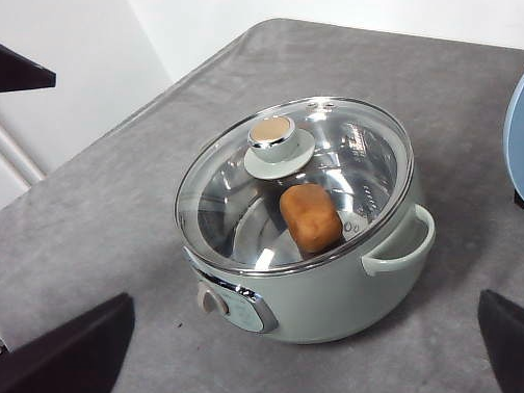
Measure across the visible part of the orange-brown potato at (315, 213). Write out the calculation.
True span ~ 5.1 cm
Endpoints: (288, 227), (333, 205)
Apparent span = sqrt((333 - 288)**2 + (227 - 205)**2) = 50 px
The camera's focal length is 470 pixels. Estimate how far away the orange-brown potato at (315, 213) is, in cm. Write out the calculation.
Depth = focal length * true span / apparent span = 470 * 5.1 / 50 = 47.9 cm
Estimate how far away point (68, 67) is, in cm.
137.0
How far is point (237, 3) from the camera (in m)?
1.125
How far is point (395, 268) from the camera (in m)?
0.376
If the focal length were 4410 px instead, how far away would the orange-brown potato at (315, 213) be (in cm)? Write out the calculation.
Depth = focal length * true span / apparent span = 4410 * 5.1 / 50 = 449.8 cm
